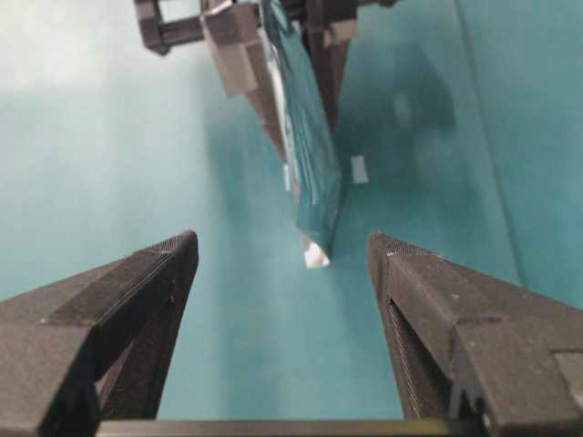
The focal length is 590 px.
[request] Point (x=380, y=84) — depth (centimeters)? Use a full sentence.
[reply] Measured from the camera, point (x=380, y=84) is 39.9cm away.
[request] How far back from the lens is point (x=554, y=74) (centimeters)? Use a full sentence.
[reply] In camera coordinates, point (x=554, y=74) has a depth of 39.2cm.
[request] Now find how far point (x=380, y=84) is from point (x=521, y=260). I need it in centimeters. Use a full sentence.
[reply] A straight line from point (x=521, y=260) to point (x=380, y=84) would be 14.7cm long.
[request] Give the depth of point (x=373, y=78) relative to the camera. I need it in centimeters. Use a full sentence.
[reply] Point (x=373, y=78) is at a depth of 40.0cm.
